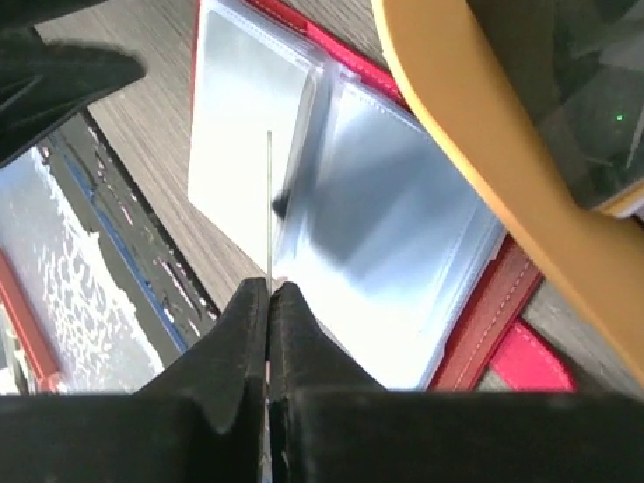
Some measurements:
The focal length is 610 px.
Depth estimate for point (139, 165), please. I need it in millimetres.
339
How far is point (259, 37) from me, looking through this camera? I need it in millimetres.
193
closest to cam between point (228, 7) and point (100, 343)?
point (228, 7)
Judge whether point (56, 65) lies more than 100 mm away from the camera. Answer yes or no.
Yes
